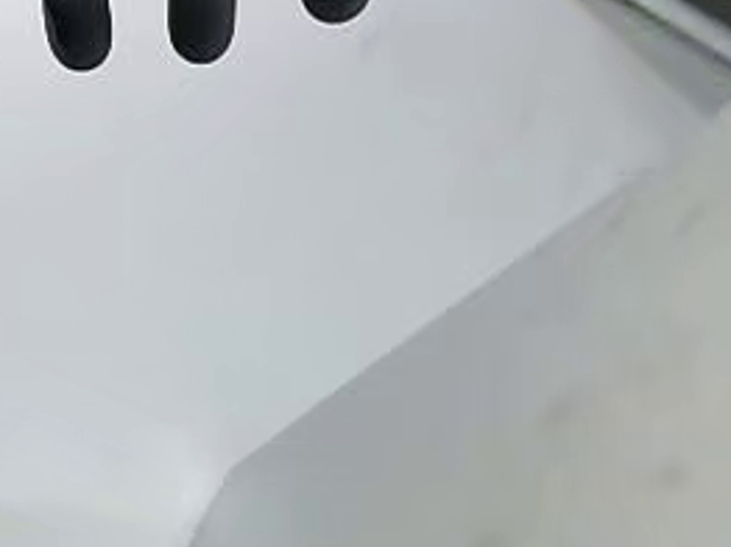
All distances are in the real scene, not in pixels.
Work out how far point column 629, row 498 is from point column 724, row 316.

~3.6 inches

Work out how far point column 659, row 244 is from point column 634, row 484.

~6.8 inches

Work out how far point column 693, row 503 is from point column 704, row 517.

~0.4 inches

